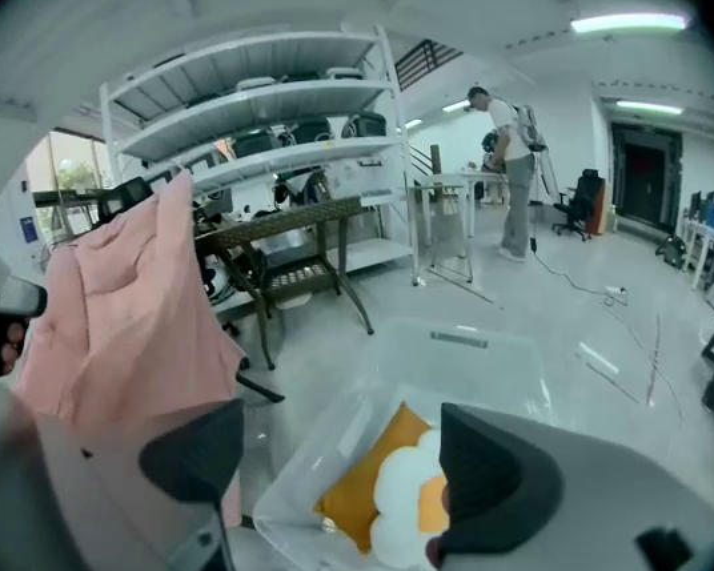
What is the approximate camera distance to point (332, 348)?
3.205ft

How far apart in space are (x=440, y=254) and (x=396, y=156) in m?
0.984

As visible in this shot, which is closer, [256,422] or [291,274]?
[256,422]

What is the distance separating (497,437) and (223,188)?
2021 millimetres

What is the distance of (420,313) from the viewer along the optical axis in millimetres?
1152

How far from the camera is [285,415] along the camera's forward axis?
2.119 feet

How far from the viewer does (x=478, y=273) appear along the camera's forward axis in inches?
60.01

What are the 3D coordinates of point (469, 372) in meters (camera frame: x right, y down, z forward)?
(0.332, 0.244, 0.516)

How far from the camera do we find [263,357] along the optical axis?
0.969m

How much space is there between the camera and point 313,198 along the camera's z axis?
257.0cm

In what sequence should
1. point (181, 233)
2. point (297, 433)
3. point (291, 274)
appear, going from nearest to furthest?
1. point (181, 233)
2. point (297, 433)
3. point (291, 274)

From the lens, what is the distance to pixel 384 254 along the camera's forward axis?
5.582 ft

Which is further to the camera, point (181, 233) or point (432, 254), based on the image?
point (432, 254)

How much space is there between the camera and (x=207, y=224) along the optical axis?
164.9 centimetres

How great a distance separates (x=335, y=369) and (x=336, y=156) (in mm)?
1576

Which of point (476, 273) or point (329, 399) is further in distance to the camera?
point (476, 273)

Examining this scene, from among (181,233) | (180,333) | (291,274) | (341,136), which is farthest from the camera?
(341,136)

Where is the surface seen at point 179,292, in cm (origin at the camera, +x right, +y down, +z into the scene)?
(-28.2, 0.4, 25.3)

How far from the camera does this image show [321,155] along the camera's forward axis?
1348mm

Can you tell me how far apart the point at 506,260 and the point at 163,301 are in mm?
2279

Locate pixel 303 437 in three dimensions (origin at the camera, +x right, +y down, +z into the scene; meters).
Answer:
(-0.180, 0.523, 0.565)

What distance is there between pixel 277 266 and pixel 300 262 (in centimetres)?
14.5

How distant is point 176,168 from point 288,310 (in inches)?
52.62
